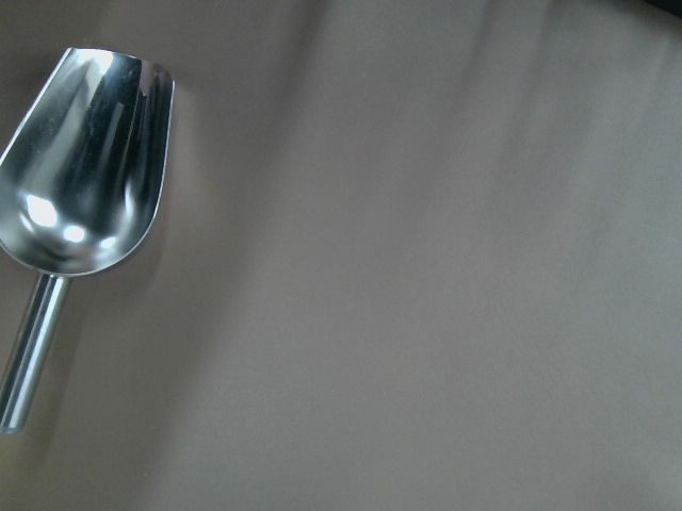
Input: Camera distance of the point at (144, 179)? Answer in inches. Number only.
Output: 11.7
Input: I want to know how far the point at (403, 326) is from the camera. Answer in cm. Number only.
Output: 33.9
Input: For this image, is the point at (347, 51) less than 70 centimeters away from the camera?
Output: Yes
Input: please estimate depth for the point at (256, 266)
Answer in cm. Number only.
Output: 33.3
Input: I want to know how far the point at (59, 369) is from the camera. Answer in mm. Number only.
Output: 332
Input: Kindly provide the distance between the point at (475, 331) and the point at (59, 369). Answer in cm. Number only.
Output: 28.5
